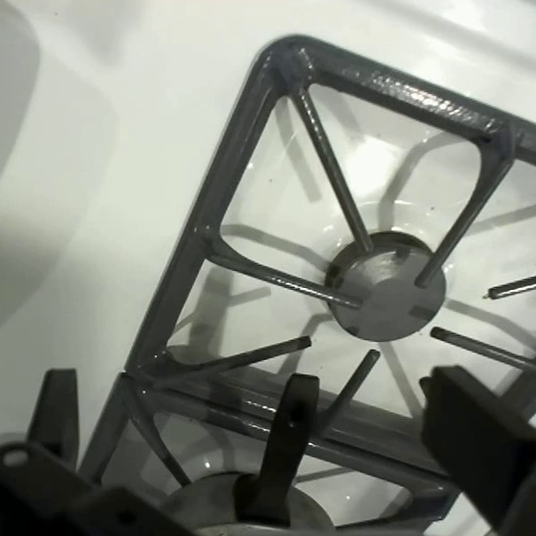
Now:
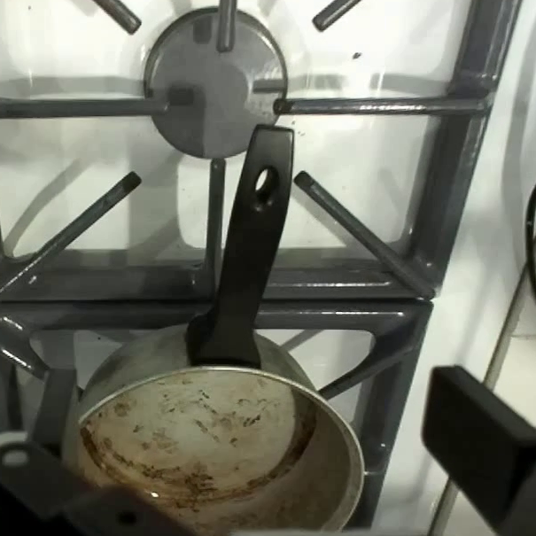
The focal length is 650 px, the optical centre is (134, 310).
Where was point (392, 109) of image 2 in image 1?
[511, 363]
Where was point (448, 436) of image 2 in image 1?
on the gripper
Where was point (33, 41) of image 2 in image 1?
[261, 203]
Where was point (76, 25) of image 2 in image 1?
[298, 204]
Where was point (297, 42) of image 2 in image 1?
[450, 276]
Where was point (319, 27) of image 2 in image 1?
[491, 297]
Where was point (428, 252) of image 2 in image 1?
hidden
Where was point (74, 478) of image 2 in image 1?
on the gripper
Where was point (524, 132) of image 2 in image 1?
out of view
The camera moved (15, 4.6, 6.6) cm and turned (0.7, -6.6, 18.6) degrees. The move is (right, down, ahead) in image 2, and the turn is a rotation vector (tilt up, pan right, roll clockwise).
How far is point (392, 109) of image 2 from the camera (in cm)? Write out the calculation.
In image 1: (511, 363)
Lens distortion: small
Without the rotation = (511, 363) rotated by (-0.7, 6.6, -18.6) degrees = (616, 230)
Disparity in x = 616 − 392 = 224 px
Pixels from centre = 616 − 134 = 482 px
Depth = (focal length × move right − pixels from centre × move ahead) ÷ disparity = (650 × 15 − 482 × 6.6) ÷ 224 = (9750 − 3181.2) ÷ 224 = 6568.8 ÷ 224 = 29.3 cm
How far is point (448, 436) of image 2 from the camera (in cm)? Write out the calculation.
In image 1: it moves with the camera, so can't triangulate
Depth by eye ≈ 14.8 cm
